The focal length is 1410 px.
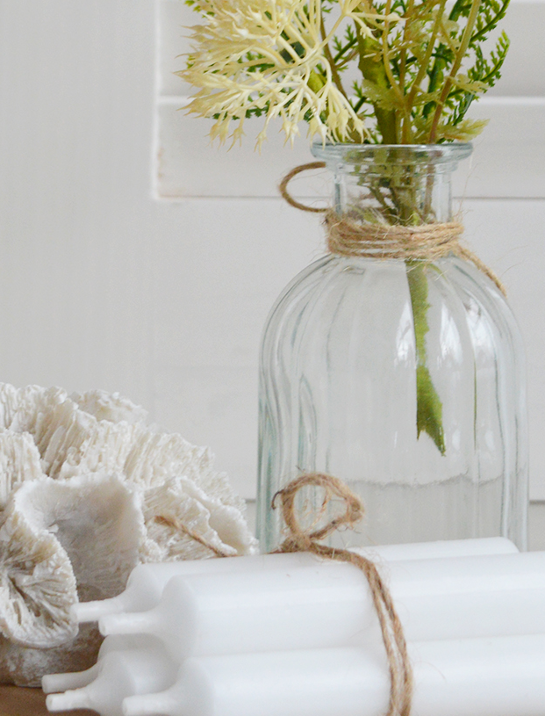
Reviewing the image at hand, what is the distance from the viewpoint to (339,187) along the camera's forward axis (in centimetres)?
61

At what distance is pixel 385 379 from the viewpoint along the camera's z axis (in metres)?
0.62

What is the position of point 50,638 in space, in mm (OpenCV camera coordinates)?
(-82, 103, 530)

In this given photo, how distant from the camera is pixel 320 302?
2.08 ft

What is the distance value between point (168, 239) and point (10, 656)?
1.05 feet

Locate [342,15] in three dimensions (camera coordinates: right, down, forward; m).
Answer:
(0.03, -0.14, 0.55)

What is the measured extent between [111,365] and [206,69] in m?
0.29

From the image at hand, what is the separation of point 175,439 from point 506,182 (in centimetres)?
32

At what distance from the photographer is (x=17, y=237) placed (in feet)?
2.64

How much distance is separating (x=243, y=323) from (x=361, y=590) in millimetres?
342

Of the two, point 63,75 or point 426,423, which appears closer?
point 426,423

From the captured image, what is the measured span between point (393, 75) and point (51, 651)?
0.89 feet

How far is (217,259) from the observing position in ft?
2.67

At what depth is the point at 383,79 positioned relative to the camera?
23.2 inches

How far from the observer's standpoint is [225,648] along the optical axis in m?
0.48

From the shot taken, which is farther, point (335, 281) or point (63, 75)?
point (63, 75)

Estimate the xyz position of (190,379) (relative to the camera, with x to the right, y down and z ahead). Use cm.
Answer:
(-5, 1, 82)

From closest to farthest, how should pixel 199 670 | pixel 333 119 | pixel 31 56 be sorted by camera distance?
pixel 199 670, pixel 333 119, pixel 31 56

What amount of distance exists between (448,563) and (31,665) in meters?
0.16

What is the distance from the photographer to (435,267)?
616mm

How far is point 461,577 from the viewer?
509 millimetres

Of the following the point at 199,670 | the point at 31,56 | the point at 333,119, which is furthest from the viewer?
the point at 31,56
